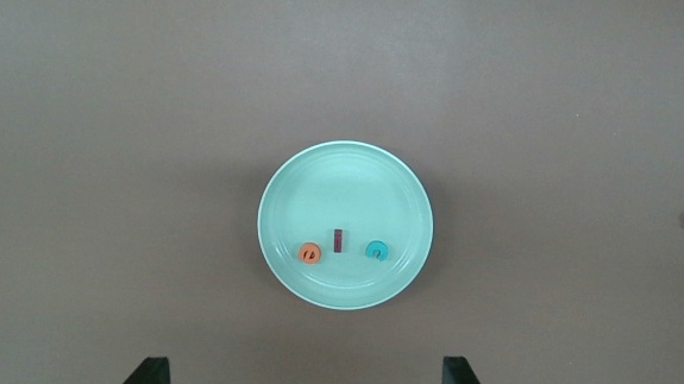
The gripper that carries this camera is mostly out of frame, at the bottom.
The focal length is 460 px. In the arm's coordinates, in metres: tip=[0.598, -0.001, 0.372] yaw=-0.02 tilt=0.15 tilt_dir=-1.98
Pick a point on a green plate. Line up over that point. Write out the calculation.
Green plate: pixel (350, 187)
Where the gripper would land: (346, 173)
Error right in the picture ≈ 0.004 m
Error up in the picture ≈ -0.016 m
Picture right, in the arm's axes = (cos(yaw), sin(yaw)) = (cos(-0.02), sin(-0.02)) = (1.000, -0.020)
Picture up, in the arm's axes = (-sin(yaw), cos(yaw)) = (0.020, 1.000)
Move = error right × picture right + error up × picture up = 0.004 × (1.000, -0.020) + (-0.016) × (0.020, 1.000) = (0.004, -0.016) m
Goal = tip + move = (0.598, -0.001) + (0.004, -0.016) = (0.602, -0.017) m
Length of the move = √(0.004² + (-0.016)²) = 0.016 m
Lined up already (within 0.02 m)? 0.016 < 0.02, so yes
